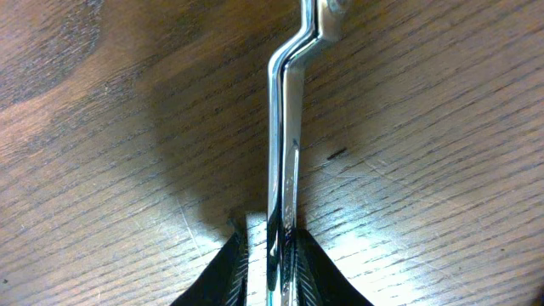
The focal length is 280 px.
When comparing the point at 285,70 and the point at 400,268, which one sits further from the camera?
the point at 400,268

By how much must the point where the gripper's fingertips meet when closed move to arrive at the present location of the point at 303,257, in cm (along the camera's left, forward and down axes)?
(-0.9, -2.0, -0.6)

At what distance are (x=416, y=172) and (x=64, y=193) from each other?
0.113 m

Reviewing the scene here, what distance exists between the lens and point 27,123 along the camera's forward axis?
81 millimetres

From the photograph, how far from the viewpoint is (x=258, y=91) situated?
0.250 feet

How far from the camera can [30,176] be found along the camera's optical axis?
8.8cm

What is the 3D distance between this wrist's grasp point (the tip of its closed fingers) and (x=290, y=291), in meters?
0.018

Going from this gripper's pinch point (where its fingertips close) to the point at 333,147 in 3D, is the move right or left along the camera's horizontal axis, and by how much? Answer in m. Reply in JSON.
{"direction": "right", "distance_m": 0.019}

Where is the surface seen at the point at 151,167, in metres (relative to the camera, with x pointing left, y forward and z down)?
(0.037, 0.085, 0.005)

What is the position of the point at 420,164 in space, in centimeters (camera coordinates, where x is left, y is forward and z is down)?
(-4.6, 8.3, 0.4)

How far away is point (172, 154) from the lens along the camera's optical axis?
0.274 feet

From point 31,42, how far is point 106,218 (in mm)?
56

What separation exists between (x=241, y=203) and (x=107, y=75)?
5.4 cm

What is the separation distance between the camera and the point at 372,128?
79 mm

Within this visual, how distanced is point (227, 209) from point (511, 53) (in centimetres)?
9.1

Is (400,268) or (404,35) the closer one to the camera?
(404,35)

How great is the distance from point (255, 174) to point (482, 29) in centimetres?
7.2

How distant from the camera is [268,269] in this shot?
0.097m

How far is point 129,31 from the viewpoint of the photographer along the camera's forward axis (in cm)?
7.2

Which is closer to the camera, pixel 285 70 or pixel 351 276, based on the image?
pixel 285 70

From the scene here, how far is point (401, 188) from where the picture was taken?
0.282ft

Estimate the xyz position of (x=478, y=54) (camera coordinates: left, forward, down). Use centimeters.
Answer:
(-5.5, 7.2, -2.5)

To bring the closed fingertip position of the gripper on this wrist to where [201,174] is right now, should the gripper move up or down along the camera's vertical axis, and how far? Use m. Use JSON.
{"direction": "up", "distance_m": 0.028}

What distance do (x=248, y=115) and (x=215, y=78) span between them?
0.013 m

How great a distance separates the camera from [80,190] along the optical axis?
0.292 feet
